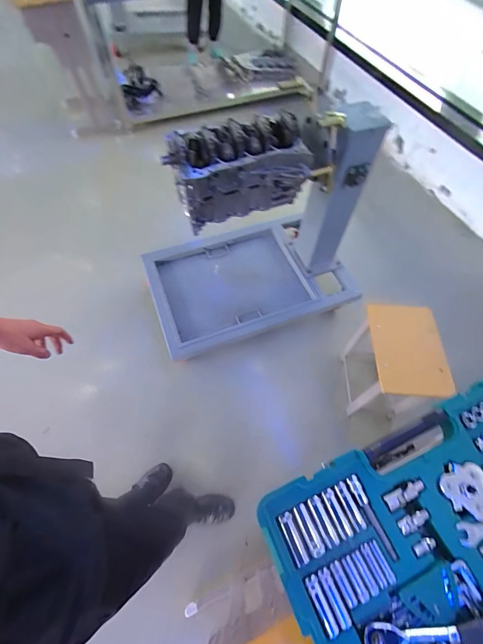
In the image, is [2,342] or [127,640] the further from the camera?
[127,640]

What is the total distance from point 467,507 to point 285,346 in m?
1.008

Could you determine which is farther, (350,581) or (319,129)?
(319,129)

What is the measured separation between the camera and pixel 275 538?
436 mm

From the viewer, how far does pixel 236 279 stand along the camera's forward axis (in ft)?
5.231

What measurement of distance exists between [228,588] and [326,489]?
0.785 meters

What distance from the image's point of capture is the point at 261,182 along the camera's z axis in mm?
990

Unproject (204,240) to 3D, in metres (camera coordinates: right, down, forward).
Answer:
(-0.189, -0.417, 1.564)

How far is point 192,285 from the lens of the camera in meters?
1.536

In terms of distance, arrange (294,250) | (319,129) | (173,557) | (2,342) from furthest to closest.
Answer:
1. (294,250)
2. (173,557)
3. (319,129)
4. (2,342)

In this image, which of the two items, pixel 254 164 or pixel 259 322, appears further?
pixel 259 322

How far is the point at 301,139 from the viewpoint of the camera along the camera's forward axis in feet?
3.089

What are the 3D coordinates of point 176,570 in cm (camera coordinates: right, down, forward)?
(-22.4, 86.0, 105.9)

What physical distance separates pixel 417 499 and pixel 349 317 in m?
1.029

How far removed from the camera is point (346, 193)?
1202mm

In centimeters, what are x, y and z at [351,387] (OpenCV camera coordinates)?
(50.0, 29.6, 138.7)

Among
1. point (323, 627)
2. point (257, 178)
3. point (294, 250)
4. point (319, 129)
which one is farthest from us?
point (294, 250)

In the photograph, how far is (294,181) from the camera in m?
1.008

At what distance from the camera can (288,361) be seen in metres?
1.444

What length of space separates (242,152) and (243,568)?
1.305m

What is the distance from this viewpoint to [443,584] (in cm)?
40.9

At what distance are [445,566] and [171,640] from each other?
0.896m

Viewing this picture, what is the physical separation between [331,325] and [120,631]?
1310 millimetres
